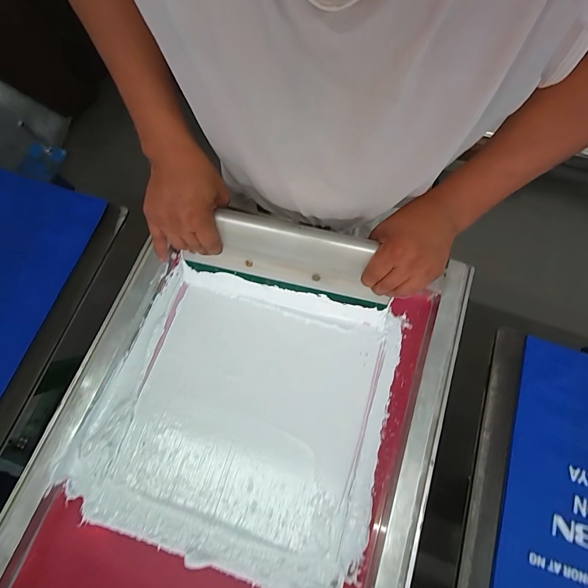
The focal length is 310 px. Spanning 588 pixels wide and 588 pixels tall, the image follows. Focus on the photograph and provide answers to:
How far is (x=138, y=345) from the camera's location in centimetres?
44.9

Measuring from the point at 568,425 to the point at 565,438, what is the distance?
0.056ft

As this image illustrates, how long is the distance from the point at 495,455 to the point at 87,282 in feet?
2.088

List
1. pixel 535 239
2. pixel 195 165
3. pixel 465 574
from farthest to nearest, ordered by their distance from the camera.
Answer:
pixel 535 239, pixel 465 574, pixel 195 165

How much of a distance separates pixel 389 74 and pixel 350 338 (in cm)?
33.6

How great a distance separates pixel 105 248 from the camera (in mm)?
498

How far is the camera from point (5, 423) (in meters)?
0.407

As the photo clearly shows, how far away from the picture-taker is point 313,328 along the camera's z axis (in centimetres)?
46.0

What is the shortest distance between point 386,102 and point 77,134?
1.985m

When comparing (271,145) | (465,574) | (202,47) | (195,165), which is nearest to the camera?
(202,47)

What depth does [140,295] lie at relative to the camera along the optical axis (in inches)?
17.69

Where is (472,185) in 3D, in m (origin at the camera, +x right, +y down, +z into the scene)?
(0.189, -0.115, 0.326)

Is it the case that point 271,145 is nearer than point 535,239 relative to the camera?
Yes

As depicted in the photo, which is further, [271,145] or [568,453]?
[568,453]

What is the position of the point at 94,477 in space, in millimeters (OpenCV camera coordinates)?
(-249, 229, 387)

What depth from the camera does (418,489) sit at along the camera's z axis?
0.378m

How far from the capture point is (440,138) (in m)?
0.225

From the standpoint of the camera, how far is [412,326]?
1.507 feet

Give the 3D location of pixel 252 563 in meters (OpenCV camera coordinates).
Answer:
(-0.049, 0.323, 0.371)

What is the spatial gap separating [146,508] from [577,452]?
56.0 centimetres

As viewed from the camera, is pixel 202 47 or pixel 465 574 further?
pixel 465 574

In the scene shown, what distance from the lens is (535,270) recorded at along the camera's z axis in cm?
173.8

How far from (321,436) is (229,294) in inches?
9.54
